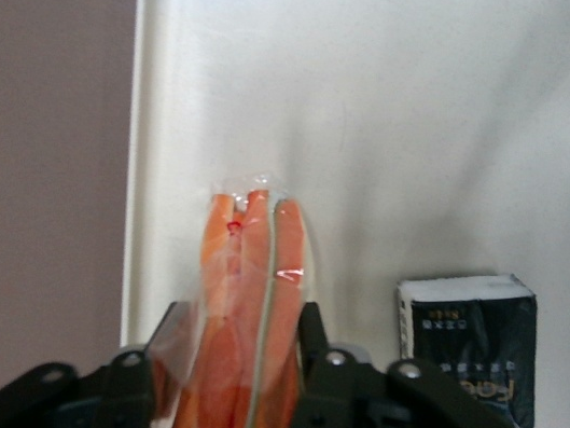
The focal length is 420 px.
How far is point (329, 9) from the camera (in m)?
0.177
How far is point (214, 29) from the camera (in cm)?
18.0
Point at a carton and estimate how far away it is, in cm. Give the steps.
Location: (468, 343)
Endpoints: (400, 354), (534, 354)
Size in the image = 534 - 400 = 134 px
Real size ≈ 5.5 cm
Depth = focal length · real size / size in the image = 420 · 5.5 / 134 = 17.2 cm
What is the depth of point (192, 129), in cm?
19.0
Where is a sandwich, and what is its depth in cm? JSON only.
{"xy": [252, 263], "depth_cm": 15.9}
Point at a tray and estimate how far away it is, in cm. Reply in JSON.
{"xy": [376, 81], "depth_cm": 18.3}
